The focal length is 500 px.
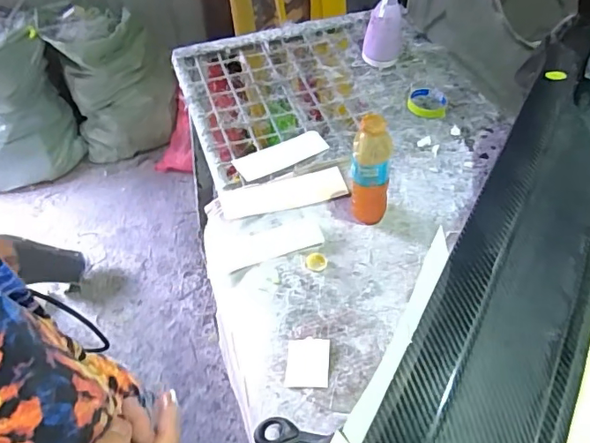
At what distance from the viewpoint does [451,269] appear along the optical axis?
426 millimetres

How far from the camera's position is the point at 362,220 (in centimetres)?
86.2

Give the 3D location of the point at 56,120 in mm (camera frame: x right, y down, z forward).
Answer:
(-970, -410, 2044)

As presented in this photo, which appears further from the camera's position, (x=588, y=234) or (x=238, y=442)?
(x=238, y=442)

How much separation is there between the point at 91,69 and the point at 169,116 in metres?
0.38

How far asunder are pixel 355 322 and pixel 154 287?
1.12 meters

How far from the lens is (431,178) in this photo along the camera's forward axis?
3.027 ft

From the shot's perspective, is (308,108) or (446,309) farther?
(308,108)

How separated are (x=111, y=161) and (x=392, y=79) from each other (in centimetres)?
137.8

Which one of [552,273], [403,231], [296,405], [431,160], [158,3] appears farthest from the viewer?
[158,3]

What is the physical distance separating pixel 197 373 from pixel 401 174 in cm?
91.8

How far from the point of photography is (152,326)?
1.59 meters

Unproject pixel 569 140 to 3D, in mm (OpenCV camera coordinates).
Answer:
(317, -93, 564)

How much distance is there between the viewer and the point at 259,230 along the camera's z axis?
2.799ft

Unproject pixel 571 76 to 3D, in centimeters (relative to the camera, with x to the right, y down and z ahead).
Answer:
(34.9, -18.3, 61.5)

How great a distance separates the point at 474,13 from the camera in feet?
6.15

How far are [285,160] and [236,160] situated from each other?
3.77 inches

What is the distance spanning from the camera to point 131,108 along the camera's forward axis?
1.95m

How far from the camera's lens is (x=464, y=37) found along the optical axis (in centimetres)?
194.0

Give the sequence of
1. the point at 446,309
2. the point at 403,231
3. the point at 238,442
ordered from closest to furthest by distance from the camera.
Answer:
the point at 446,309 → the point at 403,231 → the point at 238,442

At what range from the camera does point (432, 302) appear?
41.5cm

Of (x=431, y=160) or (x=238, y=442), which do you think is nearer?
(x=431, y=160)

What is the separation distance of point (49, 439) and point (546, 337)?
0.40 meters
